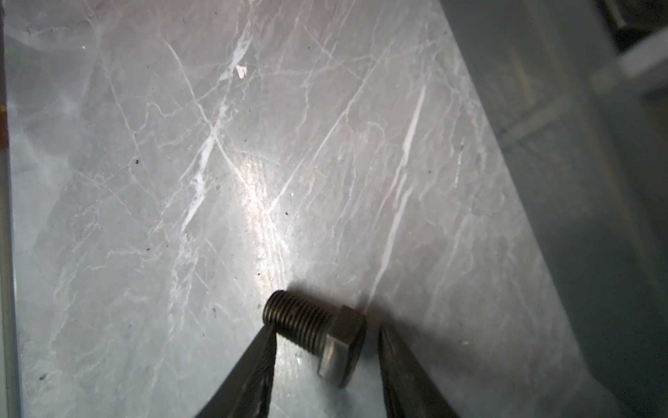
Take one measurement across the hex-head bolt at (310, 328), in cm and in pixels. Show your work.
True size: about 4.1 cm
Opposite edges: (265, 304), (359, 355)
Apparent size = sqrt((359 - 265)^2 + (355 - 304)^2) = 107 px
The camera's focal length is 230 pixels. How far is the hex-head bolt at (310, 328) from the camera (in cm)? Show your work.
Depth = focal length * true size / apparent size = 230 * 4.1 / 107 = 8.8 cm
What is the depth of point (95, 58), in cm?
15.4
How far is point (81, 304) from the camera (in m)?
0.145
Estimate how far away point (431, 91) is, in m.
0.098
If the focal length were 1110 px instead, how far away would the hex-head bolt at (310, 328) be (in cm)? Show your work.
Depth = focal length * true size / apparent size = 1110 * 4.1 / 107 = 42.5 cm
